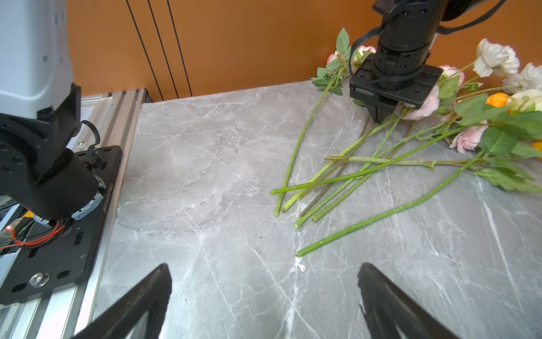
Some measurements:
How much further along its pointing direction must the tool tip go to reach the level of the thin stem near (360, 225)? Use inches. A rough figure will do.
4 in
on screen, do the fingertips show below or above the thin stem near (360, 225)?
below
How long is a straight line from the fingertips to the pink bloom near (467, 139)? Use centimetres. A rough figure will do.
42 cm
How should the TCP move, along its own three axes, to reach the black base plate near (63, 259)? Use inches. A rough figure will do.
8 in to the left; 3 in down; 3 in forward
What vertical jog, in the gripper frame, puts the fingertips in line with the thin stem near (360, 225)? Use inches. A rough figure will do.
3 in down
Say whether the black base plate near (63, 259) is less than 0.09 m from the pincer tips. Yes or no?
no
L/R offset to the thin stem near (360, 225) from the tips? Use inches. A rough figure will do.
5 in to the right
